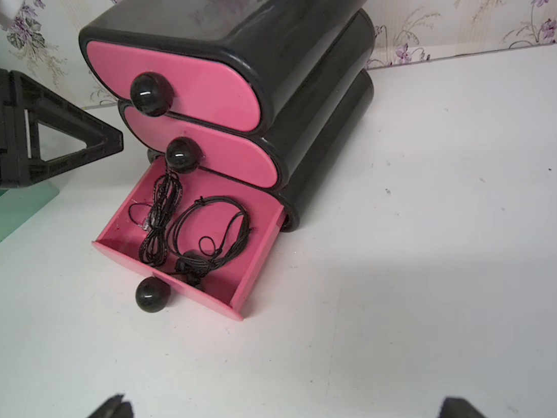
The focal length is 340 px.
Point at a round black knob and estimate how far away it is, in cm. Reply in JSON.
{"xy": [151, 92], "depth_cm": 25.1}
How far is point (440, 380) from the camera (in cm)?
25.2
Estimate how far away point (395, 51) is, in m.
0.503
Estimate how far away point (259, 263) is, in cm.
30.7
